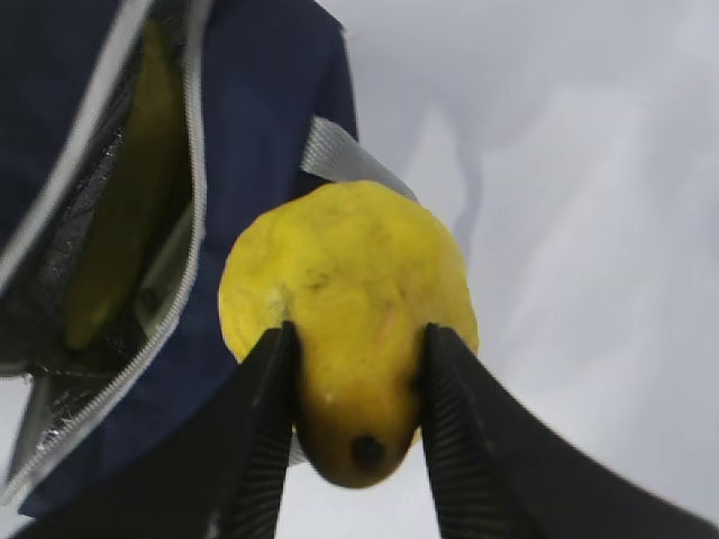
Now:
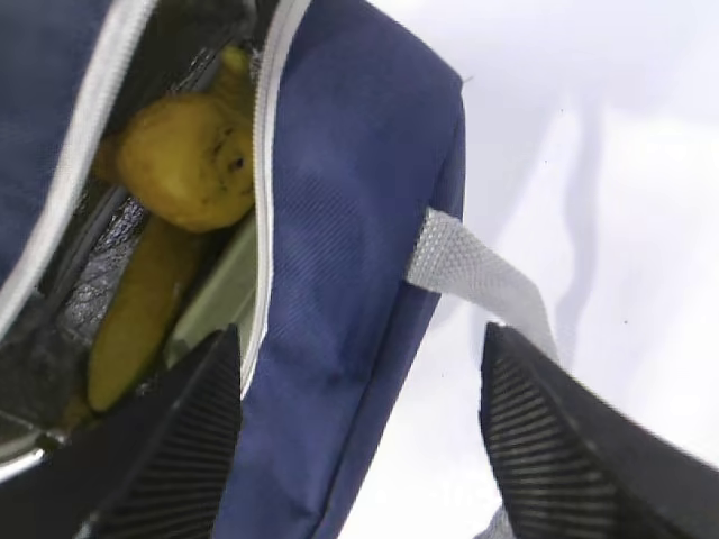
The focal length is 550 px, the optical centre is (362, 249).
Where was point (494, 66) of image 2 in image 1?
[392, 50]
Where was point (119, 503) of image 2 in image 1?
on the gripper
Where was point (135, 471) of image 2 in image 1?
on the gripper
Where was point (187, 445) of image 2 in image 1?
on the gripper
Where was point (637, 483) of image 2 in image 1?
on the gripper
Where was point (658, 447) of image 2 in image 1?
on the gripper
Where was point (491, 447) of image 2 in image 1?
on the gripper
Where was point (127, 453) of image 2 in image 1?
on the gripper
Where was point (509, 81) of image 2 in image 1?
[405, 62]
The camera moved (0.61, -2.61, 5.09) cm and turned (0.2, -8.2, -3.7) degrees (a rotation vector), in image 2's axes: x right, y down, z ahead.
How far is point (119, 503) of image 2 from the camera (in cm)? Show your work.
In image 1: it moves with the camera, so can't triangulate
Estimated depth ≈ 6.3 cm
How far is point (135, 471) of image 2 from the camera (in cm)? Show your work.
In image 1: it moves with the camera, so can't triangulate
Estimated depth ≈ 6.9 cm
